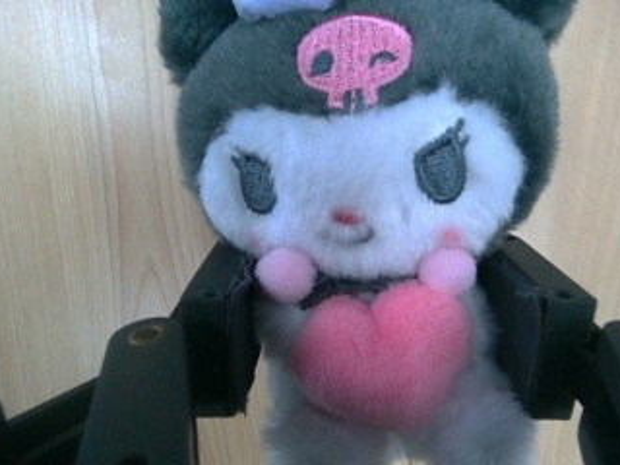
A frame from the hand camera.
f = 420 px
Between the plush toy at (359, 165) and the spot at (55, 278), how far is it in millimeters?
approx. 177 millimetres
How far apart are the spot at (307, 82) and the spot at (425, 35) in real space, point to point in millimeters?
approx. 20 millimetres
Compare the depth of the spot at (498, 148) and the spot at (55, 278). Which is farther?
the spot at (55, 278)
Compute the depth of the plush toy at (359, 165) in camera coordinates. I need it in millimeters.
approx. 72 millimetres
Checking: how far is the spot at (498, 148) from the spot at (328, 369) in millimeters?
approx. 48 millimetres
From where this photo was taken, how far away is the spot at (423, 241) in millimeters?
approx. 75 millimetres
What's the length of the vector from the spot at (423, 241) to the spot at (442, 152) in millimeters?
approx. 16 millimetres
